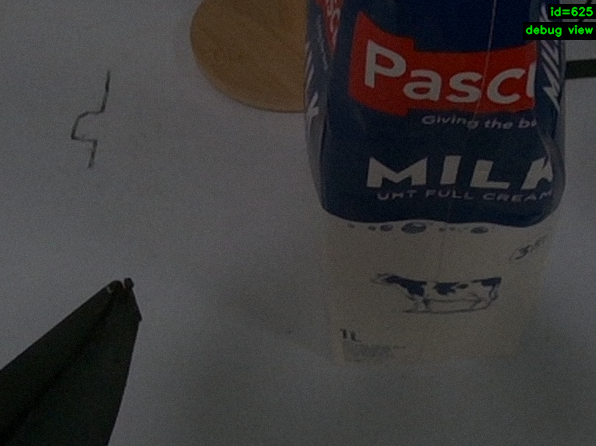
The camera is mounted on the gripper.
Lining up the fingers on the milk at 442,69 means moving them 0.5 in right and 1.1 in up.
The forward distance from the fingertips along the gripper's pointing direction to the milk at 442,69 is 0.9 in.
